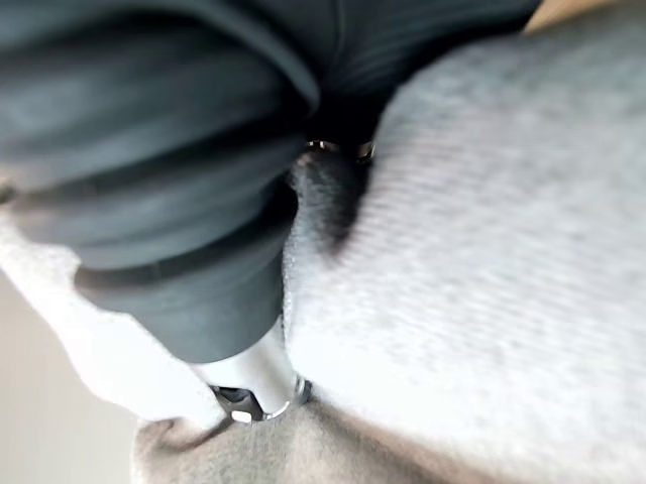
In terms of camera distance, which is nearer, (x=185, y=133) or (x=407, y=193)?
(x=185, y=133)

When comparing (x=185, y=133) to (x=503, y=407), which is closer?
(x=185, y=133)

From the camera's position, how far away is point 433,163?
0.208 ft

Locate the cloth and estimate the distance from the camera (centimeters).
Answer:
(475, 282), 6.2 centimeters

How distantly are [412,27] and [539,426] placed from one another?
84mm

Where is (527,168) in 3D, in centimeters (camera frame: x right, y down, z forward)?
(3.9, -1.6, 5.6)

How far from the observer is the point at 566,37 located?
5.1 cm

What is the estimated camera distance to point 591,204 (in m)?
0.052

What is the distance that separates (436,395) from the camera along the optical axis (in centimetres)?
7.5

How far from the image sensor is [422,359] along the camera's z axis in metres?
0.072

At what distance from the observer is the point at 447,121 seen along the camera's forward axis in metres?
0.061

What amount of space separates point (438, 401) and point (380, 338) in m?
0.021

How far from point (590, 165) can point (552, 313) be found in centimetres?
2.7

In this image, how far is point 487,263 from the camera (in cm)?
6.1

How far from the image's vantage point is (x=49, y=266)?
88mm

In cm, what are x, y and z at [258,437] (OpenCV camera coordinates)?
(-1.7, 5.7, 9.5)
